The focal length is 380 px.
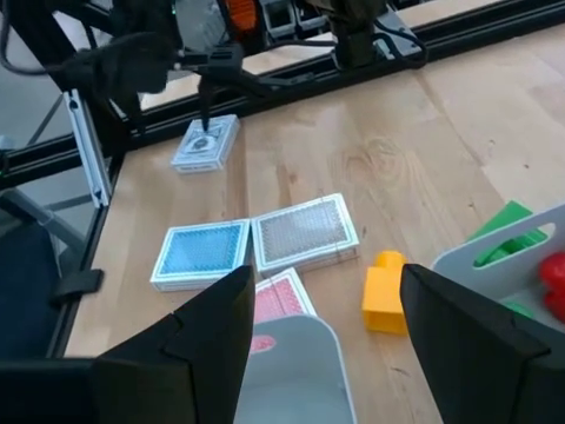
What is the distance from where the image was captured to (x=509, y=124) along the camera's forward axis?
1.280 feet

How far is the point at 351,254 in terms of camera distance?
1.079ft

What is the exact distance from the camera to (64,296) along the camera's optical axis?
1.274 ft

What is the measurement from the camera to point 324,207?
0.357 m

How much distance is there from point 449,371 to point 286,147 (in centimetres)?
40.4

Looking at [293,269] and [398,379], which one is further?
[293,269]

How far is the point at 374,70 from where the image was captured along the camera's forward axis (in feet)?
1.672

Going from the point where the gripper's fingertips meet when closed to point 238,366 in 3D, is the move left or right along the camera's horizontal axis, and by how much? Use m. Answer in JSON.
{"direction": "left", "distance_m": 0.023}

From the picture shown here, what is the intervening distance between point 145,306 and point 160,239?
0.081 meters

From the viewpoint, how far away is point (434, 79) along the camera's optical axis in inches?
18.82

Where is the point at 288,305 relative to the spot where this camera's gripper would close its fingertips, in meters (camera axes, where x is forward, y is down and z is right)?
(0.189, 0.054, -0.008)

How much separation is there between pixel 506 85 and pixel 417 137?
0.130 m

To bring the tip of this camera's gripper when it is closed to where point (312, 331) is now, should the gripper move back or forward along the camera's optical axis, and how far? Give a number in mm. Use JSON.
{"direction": "forward", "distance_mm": 113}

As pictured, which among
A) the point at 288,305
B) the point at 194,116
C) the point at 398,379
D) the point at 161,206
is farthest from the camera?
the point at 194,116

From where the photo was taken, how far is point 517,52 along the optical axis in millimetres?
470

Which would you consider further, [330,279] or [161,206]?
[161,206]

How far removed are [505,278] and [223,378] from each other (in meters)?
0.241

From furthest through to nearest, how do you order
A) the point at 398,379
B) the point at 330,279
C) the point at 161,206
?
the point at 161,206, the point at 330,279, the point at 398,379

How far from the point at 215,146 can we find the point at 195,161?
31 millimetres

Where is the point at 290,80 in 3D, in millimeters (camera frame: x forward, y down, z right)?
(523, -180, 11)

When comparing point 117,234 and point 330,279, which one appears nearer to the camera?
point 330,279

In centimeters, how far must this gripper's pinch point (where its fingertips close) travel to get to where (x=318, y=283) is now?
22.1

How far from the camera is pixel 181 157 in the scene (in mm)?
476

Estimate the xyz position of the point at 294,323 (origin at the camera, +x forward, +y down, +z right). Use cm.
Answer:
(22.2, 6.5, 0.7)

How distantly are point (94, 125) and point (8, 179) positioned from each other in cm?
18.5

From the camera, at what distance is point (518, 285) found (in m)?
0.260

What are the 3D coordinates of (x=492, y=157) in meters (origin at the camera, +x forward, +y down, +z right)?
(0.367, -0.054, 0.206)
